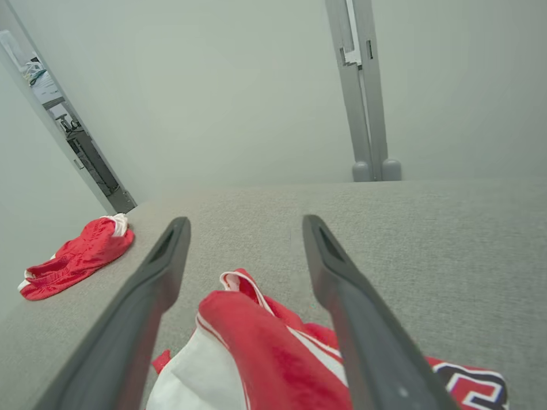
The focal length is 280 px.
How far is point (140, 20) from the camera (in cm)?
74.9
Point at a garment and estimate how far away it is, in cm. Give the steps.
Pixel: (88, 252)
Opposite edges: (20, 293), (128, 224)
Size in pixels = sqrt((128 - 20)**2 + (293 - 224)**2) = 128 px
Actual size ~ 22.3 cm
Depth = focal length * actual size / size in pixels = 280 * 22.3 / 128 = 48.8 cm
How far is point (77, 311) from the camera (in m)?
0.384
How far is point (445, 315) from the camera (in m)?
0.201
